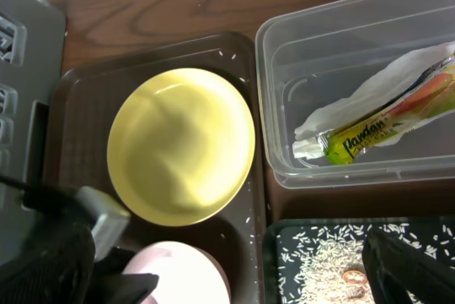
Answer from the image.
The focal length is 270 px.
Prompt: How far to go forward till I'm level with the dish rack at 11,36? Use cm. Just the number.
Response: 31.7

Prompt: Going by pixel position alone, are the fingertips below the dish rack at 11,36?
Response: Yep

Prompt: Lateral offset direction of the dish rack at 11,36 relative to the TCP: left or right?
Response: left

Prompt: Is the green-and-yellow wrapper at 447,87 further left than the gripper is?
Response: Nope

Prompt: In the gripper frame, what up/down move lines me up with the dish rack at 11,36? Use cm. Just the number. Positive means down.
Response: -5.9

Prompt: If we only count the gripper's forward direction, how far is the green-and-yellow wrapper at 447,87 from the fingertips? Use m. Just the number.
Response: 0.154

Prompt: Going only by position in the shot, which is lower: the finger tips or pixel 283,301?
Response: Pixel 283,301

